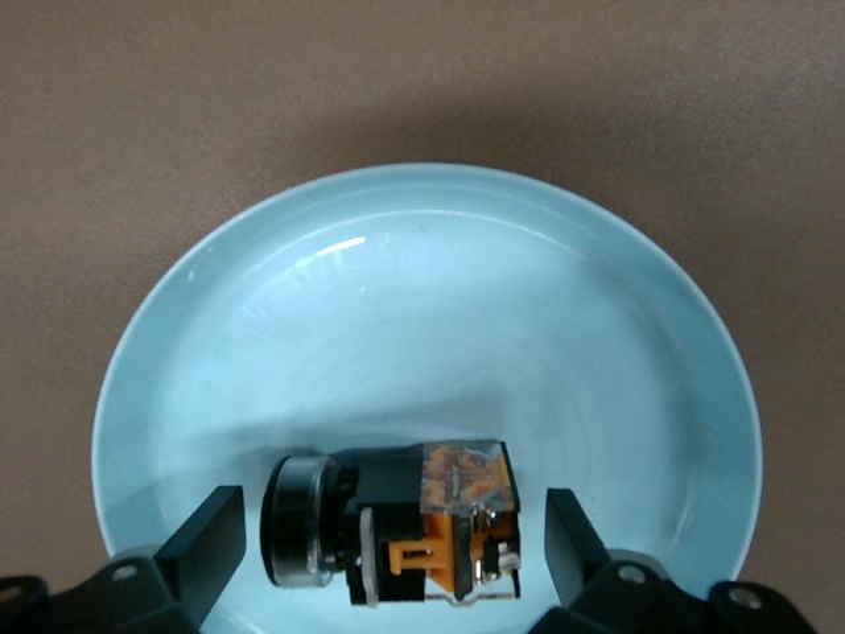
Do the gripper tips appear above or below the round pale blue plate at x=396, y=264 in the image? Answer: below
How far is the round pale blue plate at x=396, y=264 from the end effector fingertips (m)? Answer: 0.082 m
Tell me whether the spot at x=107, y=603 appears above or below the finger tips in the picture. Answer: below
